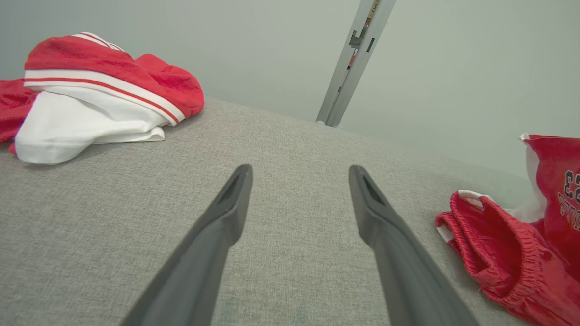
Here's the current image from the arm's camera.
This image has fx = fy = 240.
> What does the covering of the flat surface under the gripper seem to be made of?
It seems to be made of woven fabric.
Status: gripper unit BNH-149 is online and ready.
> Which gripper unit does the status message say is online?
The status message says unit BNH-149 is online.
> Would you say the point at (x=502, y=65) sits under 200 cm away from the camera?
yes
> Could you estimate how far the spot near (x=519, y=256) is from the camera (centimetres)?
Roughly 20.3 cm.
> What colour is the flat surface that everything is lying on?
The surface is grey.
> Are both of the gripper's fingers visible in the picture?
Yes, both are visible.
